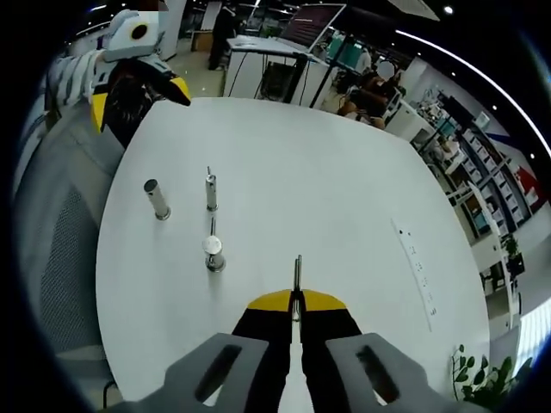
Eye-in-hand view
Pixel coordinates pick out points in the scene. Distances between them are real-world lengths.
### How long would a straight line from point <182, 136> to point <242, 103> be? Tell me briefly.
approx 218 mm

### Point <182, 136> vs point <318, 258>, which is nearer the lens? Answer in a sentence.
Point <318, 258> is closer to the camera.

### Any idea how far point <331, 58> is from point <318, 258>? Answer in a sentence.
They're about 1882 mm apart.

### How far from the camera would you say point <331, 201> is? Answer in a sentence.
I'd estimate 334 mm.

### Quick one: depth of point <355, 306>? Tell me briefly.
Looks like 235 mm.

### For point <249, 88> and point <331, 58>, which is farther from the camera? Answer in a sentence.
Point <249, 88> sits farther back.

### How much distance separates the camera from point <242, 103>? Tell me briefly.
Roughly 443 mm from the viewpoint.

